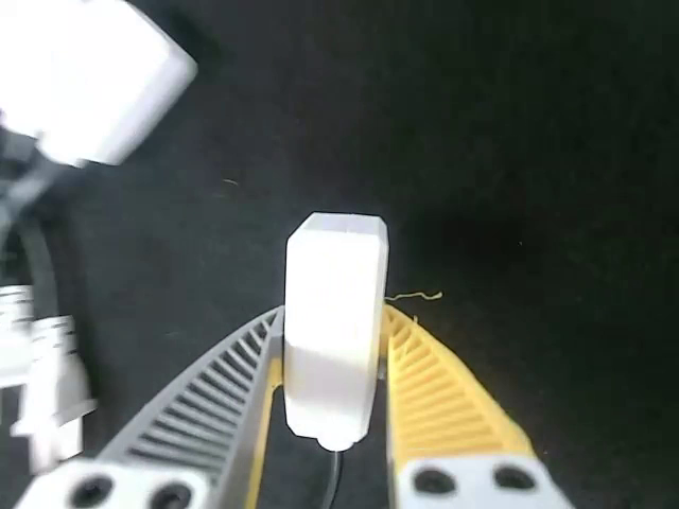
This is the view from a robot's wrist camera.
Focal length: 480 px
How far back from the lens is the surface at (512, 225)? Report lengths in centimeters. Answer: 14.2 centimeters
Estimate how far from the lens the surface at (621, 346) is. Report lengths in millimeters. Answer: 136 millimeters
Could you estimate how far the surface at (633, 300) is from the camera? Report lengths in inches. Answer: 5.3 inches
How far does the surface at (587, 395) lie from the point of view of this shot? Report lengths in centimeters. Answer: 13.9 centimeters
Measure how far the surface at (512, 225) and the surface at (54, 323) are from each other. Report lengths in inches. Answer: 6.4 inches
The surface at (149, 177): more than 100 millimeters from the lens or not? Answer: yep
